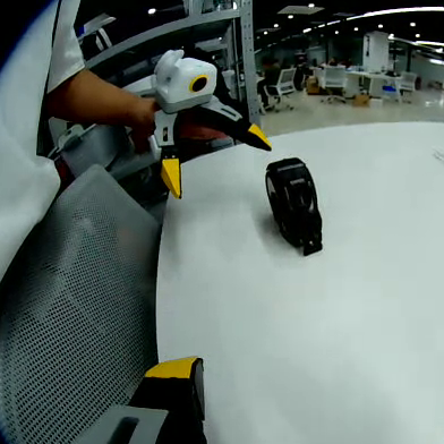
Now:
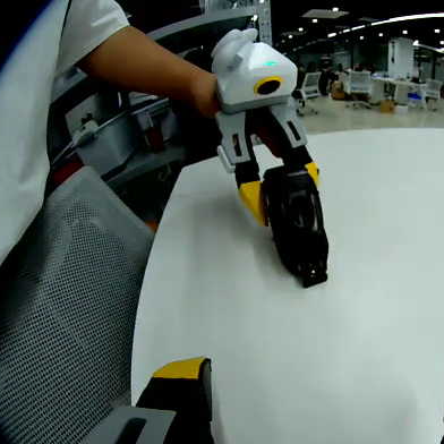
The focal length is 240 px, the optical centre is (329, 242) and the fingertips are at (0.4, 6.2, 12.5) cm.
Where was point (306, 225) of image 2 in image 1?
[305, 205]
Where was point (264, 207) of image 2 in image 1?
[266, 194]
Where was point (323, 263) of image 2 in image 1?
[318, 235]
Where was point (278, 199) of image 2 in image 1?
[281, 186]
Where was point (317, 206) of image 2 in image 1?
[313, 191]
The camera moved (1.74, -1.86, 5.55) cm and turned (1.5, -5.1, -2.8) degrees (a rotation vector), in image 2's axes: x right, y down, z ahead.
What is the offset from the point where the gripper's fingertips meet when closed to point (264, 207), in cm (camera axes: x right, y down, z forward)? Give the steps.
Match in image 1: (266, 194)
Lens distortion: small
With the camera's turn undone = (266, 194) rotated by (-1.5, 5.1, 2.8) degrees = (291, 199)
Disparity in x = 291 − 264 = 27 px
Pixels from centre = 291 − 329 = -38 px
Depth = (focal length × move right − pixels from centre × move ahead) ÷ disparity = (240 × 1.74 − (-38) × 5.55) ÷ 27 = (417.6 − (-210.9)) ÷ 27 = 628.5 ÷ 27 = 23.3 cm
Right of the camera ≈ -6.5 cm
Down from the camera ≈ -3.5 cm
From the fingertips = (right, down, depth) − fingertips = (-6.5, -3.5, 23.3) − (0.4, 6.2, 12.5) = (-6.9, -9.7, 10.8) cm
If I closed now, would that point be between the fingertips? no
